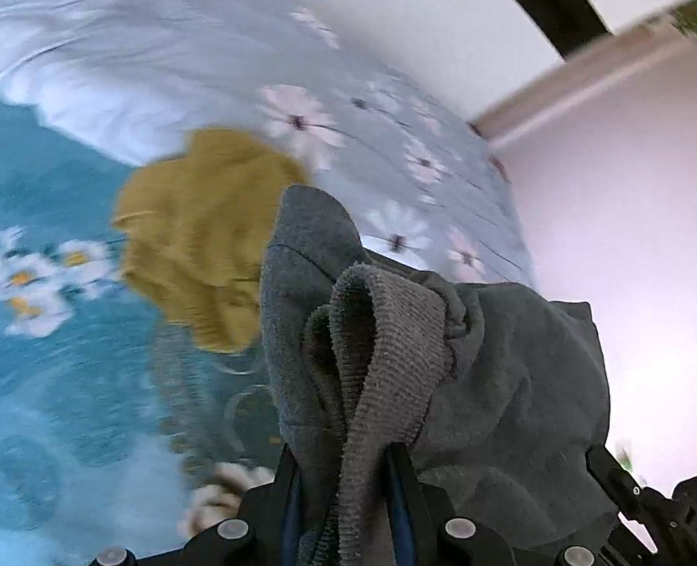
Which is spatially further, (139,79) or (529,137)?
(529,137)

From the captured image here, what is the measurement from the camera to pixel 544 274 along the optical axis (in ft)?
7.959

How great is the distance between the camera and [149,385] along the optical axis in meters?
0.398

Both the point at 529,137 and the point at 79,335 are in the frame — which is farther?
the point at 529,137

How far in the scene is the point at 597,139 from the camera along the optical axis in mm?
2283

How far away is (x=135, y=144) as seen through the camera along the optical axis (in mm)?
521

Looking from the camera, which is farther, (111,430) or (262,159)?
(262,159)

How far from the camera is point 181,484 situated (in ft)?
1.201

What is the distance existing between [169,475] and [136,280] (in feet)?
0.777

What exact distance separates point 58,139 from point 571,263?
2.583 metres

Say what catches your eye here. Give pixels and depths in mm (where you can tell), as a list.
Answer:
- crumpled mustard-yellow sweater [207,245]: 465 mm
- grey sweatshirt [504,386]

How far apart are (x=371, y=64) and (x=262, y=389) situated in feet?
3.609

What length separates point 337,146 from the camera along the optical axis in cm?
75.7

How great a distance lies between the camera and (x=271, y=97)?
69.3 centimetres

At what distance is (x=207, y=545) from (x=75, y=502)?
365mm

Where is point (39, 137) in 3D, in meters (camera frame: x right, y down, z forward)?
(-0.439, -0.237, 0.424)

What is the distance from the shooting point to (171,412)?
1.313ft

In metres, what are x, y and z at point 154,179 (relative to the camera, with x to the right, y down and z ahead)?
(-0.260, -0.150, 0.488)
